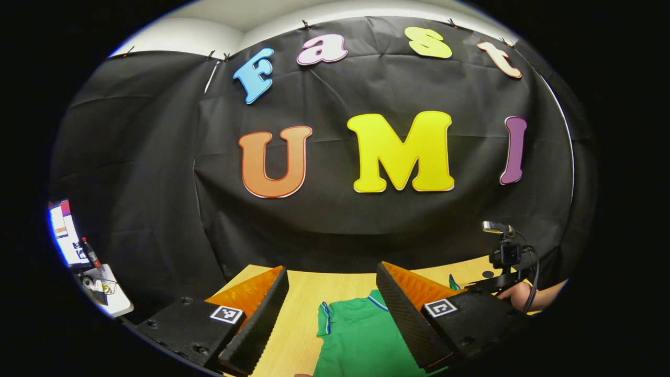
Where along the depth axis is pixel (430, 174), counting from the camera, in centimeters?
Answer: Roughly 43.9 cm from the viewpoint.
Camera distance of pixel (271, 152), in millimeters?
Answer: It's about 520 mm away.
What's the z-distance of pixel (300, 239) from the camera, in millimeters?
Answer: 546 mm from the camera.
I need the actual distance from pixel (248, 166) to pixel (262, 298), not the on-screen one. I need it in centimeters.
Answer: It comes to 55.2 cm.
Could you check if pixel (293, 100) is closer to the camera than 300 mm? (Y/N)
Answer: N
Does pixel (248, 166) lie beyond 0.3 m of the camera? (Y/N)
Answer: Y
